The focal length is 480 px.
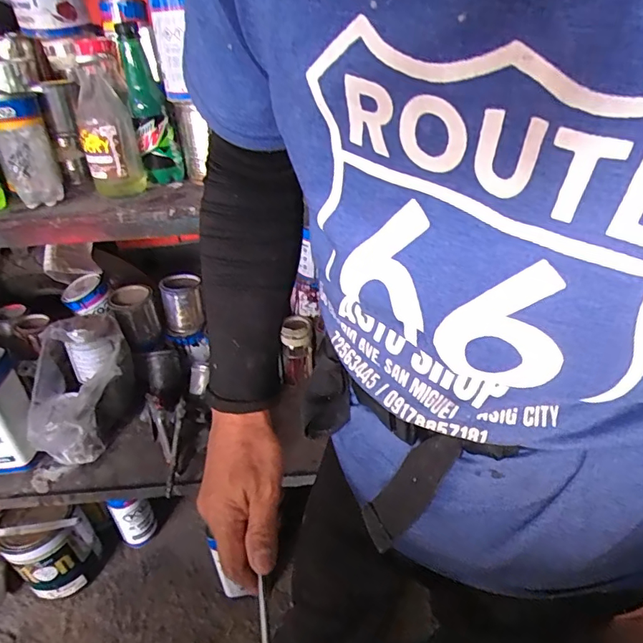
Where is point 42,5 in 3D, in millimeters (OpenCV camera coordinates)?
(-423, -480, 729)

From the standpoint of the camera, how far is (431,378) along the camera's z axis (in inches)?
10.00

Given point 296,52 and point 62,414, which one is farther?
point 62,414

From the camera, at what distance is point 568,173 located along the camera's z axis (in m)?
0.15

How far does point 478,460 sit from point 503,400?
0.07 metres

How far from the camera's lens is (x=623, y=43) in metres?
0.13

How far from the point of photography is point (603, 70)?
132 mm

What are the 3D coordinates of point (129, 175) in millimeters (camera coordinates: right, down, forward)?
(-263, -201, 661)

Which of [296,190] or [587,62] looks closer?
[587,62]

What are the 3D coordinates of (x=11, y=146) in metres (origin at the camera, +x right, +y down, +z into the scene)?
(-0.391, -0.221, 0.606)

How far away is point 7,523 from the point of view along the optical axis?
1020mm

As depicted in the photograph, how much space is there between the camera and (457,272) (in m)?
0.19

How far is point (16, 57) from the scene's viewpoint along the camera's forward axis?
777 mm

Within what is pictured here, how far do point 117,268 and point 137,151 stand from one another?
70.6 cm

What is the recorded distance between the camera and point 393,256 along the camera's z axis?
216mm

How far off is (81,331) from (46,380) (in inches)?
5.28

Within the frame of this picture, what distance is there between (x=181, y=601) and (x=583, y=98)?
4.133ft

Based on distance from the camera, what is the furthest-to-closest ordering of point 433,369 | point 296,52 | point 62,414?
point 62,414 → point 433,369 → point 296,52

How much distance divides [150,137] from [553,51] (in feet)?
2.06

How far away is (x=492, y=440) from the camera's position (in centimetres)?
24.9

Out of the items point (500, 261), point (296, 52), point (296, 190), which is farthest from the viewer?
point (296, 190)

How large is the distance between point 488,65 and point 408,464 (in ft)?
0.76

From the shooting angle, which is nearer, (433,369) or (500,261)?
(500,261)
